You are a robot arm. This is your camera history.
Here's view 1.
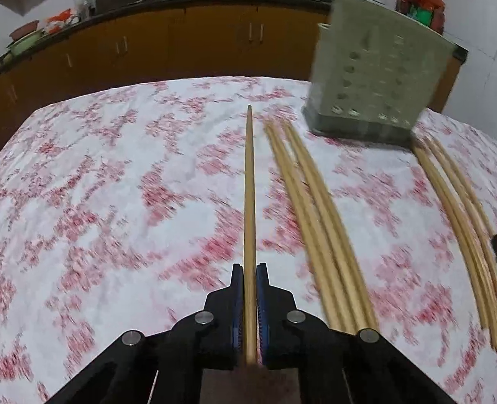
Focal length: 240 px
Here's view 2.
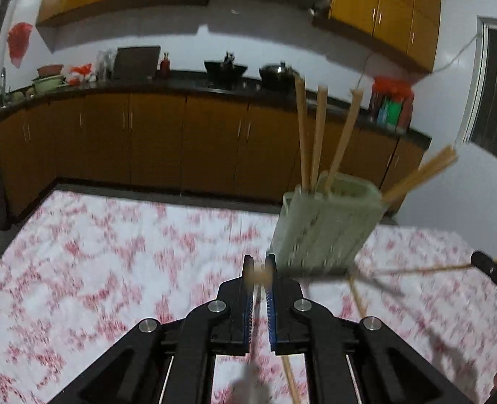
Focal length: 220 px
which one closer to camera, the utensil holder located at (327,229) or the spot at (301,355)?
The spot at (301,355).

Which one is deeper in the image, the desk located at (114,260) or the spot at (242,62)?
The spot at (242,62).

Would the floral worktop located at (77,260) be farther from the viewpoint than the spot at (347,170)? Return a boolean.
False

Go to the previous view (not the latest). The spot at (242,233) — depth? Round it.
About 15 cm.

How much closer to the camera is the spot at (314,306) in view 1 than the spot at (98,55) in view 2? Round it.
117 cm.

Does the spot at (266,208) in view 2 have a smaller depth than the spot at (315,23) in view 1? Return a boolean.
False

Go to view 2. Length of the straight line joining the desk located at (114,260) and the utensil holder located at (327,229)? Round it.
About 30 cm.

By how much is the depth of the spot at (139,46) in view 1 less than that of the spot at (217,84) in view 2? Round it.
35 cm.

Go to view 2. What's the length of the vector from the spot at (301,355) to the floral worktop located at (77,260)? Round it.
About 33 cm.

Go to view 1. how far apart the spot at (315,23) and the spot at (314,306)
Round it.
About 141 cm.

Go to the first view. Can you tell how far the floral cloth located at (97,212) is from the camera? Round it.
About 15 cm.

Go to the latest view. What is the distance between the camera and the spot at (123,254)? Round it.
About 29 cm.

